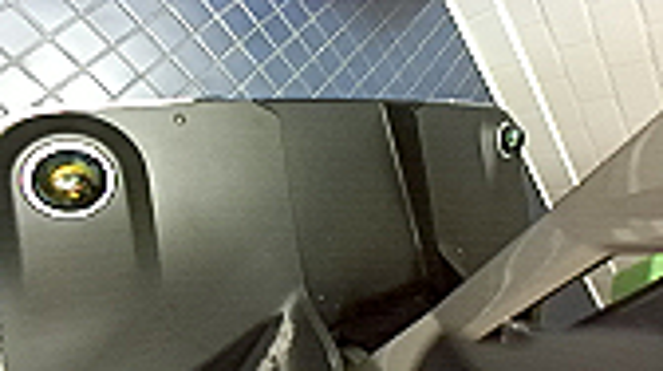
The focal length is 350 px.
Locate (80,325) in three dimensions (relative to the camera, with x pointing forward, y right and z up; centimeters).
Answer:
(24.6, -17.2, -9.2)

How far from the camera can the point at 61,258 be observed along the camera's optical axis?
241mm

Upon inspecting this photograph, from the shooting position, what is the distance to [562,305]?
128.9 cm

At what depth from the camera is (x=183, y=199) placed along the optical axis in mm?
289

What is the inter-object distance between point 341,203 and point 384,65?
468mm

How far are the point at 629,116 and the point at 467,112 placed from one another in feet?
1.995

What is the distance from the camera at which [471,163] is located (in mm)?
487

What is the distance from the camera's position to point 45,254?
237 millimetres

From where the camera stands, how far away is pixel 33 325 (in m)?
0.233

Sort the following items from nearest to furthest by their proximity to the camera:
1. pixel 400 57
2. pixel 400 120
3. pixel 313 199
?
pixel 313 199 < pixel 400 120 < pixel 400 57

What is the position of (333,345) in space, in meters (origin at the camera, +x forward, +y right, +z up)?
(0.304, 0.006, -0.130)

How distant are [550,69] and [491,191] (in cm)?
55.1

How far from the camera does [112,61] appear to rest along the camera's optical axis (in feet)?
1.635

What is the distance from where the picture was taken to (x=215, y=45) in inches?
22.45

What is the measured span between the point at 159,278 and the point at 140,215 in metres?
0.051

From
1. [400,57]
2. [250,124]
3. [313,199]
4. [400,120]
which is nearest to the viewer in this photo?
[250,124]

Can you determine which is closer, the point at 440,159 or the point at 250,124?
the point at 250,124

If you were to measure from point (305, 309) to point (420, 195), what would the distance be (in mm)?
217

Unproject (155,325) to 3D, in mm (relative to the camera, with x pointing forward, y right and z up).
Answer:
(270, -131, -100)

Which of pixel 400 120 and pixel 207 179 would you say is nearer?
pixel 207 179

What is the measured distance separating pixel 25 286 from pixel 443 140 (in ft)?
1.447

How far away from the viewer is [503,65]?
91.1 centimetres

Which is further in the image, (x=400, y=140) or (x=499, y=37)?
(x=499, y=37)
